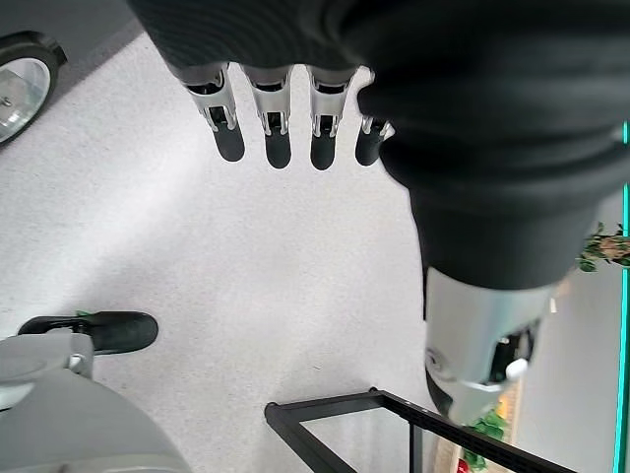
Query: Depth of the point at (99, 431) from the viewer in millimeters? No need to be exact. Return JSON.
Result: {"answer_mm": 153}
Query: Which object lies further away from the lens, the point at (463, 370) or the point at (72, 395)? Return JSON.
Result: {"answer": "point at (72, 395)"}
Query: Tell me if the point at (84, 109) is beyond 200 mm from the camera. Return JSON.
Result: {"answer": true}
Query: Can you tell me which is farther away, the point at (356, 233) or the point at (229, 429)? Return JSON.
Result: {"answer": "point at (356, 233)"}
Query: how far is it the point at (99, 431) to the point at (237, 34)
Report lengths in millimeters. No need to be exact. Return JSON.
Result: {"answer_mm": 184}
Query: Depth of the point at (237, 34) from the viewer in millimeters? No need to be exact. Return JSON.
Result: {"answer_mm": 64}
